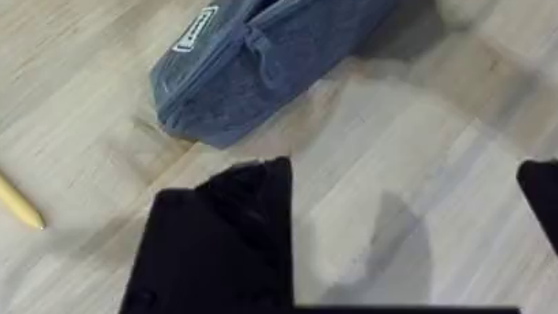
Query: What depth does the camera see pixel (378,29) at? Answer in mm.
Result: Approx. 396 mm.
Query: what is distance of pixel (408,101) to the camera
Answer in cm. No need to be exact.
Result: Approx. 39 cm.
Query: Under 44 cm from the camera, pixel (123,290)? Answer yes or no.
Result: Yes.
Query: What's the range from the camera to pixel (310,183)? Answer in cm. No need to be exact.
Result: Approx. 36 cm.
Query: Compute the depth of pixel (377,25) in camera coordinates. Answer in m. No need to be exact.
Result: Approx. 0.38 m.
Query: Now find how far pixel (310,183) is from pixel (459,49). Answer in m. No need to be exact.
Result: Approx. 0.17 m.
